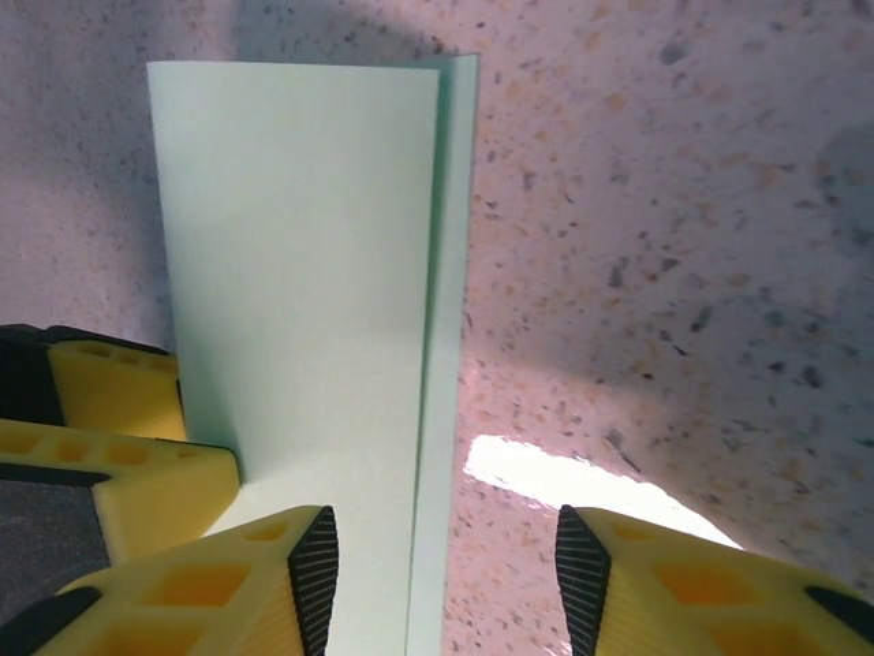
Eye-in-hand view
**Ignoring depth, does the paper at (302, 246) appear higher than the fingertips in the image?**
yes

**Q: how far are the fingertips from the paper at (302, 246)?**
7.6 centimetres

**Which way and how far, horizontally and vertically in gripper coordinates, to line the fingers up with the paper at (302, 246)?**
3.5 centimetres left; 3.3 centimetres up

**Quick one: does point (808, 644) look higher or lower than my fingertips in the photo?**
lower

